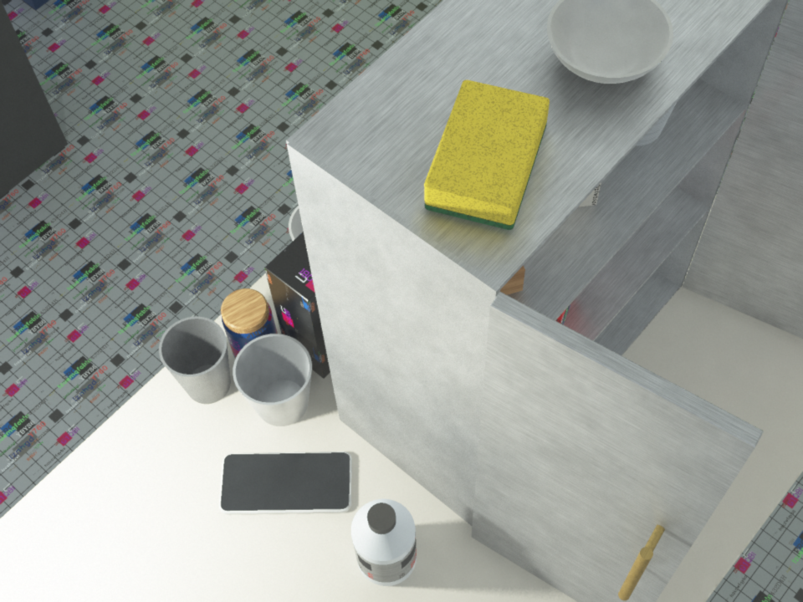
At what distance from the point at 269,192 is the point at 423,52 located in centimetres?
174.3

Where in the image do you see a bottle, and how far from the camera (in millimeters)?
(385,542), 1162 millimeters

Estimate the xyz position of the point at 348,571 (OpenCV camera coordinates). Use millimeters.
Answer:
(-60, 307, 1264)

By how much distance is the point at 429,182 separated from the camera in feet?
2.704

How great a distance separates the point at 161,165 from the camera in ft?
8.824

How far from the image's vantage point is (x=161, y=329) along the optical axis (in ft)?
8.090

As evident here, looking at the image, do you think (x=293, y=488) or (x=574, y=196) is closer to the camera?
(x=574, y=196)

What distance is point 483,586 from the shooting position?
125.1 cm

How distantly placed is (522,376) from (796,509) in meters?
1.557

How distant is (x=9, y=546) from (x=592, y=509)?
2.284ft

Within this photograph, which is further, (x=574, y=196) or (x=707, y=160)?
(x=707, y=160)

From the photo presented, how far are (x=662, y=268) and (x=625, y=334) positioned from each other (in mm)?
103

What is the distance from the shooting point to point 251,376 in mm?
1340

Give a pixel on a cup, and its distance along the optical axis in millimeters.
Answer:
(274, 378), 1377 millimeters

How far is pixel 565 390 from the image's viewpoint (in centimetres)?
84.8

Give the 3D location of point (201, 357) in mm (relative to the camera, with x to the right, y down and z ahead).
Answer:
(-248, 70, 1381)

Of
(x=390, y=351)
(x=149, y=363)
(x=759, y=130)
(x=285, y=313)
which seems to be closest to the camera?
(x=390, y=351)

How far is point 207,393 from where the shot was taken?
1338mm

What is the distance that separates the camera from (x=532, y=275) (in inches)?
40.49
